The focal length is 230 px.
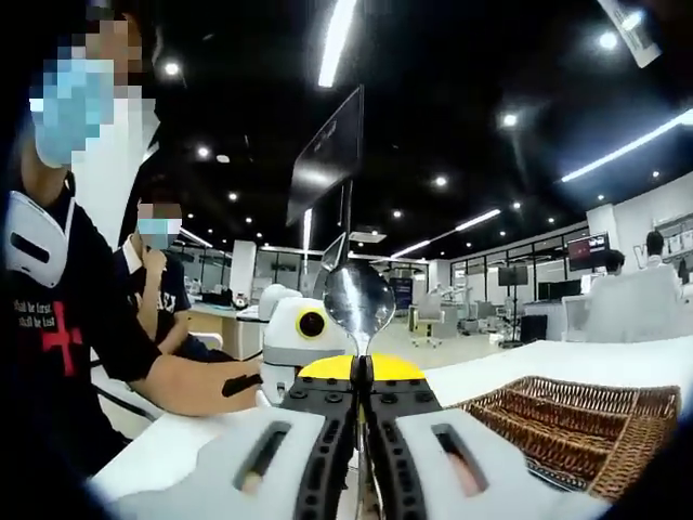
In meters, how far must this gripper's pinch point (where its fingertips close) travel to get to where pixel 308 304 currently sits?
0.08

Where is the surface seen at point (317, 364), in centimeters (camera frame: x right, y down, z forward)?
(-1.8, 4.9, 9.0)

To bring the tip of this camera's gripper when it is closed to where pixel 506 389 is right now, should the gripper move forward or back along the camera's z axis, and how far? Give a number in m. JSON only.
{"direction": "forward", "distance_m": 0.148}

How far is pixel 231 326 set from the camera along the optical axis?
5.324 feet

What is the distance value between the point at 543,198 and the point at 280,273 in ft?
20.17

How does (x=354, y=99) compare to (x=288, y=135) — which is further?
(x=288, y=135)

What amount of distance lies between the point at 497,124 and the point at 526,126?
1.354ft

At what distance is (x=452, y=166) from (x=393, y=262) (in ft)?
10.57

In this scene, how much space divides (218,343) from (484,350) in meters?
3.82

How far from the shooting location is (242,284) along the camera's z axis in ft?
17.07

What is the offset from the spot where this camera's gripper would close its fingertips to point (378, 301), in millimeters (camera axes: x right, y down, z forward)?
(0, -25, 7)

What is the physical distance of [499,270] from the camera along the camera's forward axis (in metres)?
3.64

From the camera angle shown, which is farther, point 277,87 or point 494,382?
point 277,87

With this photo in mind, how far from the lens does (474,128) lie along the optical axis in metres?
2.18

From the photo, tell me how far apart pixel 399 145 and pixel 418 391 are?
2.99 m

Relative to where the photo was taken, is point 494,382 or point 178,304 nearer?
point 494,382

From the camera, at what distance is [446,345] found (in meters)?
3.82

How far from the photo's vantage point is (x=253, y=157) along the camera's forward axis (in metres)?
2.78

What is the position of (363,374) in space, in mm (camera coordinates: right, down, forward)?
(2, 57, 96)

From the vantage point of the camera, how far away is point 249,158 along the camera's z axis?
2.79 m

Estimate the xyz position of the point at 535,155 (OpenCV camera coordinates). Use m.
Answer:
(2.482, -1.356, 2.315)

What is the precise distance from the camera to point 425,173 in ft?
10.54

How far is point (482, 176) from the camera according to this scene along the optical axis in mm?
3070

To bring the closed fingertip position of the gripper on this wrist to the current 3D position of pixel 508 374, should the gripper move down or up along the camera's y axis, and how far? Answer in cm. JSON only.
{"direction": "down", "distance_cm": 26.8}

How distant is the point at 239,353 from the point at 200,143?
272.0 centimetres

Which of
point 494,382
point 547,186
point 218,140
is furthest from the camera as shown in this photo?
point 547,186

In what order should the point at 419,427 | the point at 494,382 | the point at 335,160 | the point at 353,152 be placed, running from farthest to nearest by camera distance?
the point at 335,160 → the point at 353,152 → the point at 494,382 → the point at 419,427
